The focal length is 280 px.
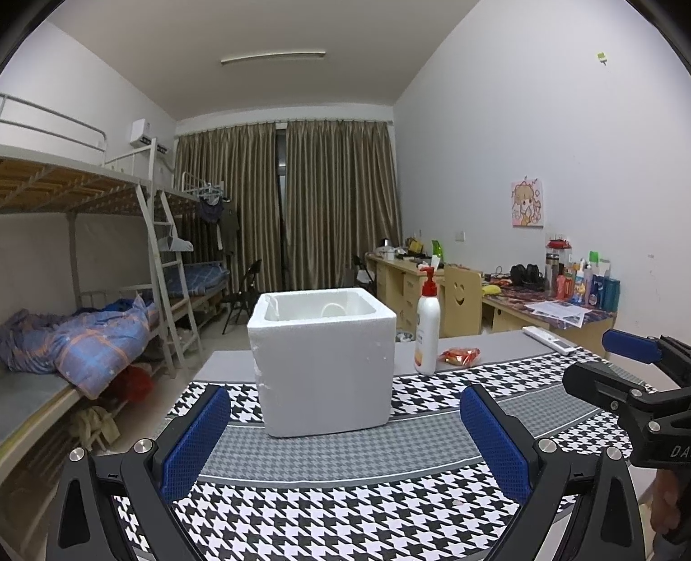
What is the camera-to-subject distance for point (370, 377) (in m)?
0.324

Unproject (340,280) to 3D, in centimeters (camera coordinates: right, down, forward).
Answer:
(-7.2, 0.0, 388.6)

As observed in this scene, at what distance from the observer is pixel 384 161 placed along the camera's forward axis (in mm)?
3856

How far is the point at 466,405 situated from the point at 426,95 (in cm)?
350.1

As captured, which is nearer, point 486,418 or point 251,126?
point 486,418

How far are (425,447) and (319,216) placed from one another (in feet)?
12.253

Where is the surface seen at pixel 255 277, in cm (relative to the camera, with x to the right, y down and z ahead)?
(-117.7, -4.7, 353.3)

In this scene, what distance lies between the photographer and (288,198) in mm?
3736

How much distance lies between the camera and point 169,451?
6.0cm

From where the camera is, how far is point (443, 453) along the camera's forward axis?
10.92 inches

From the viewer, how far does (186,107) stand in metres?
3.040

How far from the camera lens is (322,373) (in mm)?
311

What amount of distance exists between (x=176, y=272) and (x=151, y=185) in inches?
78.99

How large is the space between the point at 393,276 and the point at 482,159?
1429 mm

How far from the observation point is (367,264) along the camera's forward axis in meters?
3.790

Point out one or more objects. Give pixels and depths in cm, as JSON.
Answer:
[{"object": "white foam box", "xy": [322, 363], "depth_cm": 30.9}, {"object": "white pump bottle", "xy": [427, 327], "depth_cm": 46.8}, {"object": "red packet", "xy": [459, 355], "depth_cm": 51.2}]

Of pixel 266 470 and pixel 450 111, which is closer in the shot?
pixel 266 470

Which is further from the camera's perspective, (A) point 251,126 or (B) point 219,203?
(A) point 251,126
